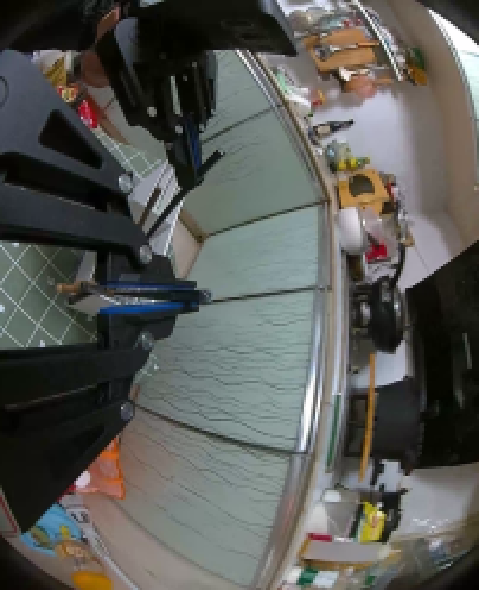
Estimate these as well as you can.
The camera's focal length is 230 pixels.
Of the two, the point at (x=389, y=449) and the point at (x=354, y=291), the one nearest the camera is the point at (x=389, y=449).
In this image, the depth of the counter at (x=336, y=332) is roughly 542 millimetres.
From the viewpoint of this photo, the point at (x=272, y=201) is 952 millimetres away.
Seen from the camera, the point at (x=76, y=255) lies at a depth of 329 millimetres.
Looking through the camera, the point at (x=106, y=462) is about 420 millimetres away.
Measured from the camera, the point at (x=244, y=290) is 797 millimetres away.
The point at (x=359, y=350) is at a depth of 986 millimetres.
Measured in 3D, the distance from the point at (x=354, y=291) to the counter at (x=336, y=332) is 467 millimetres.
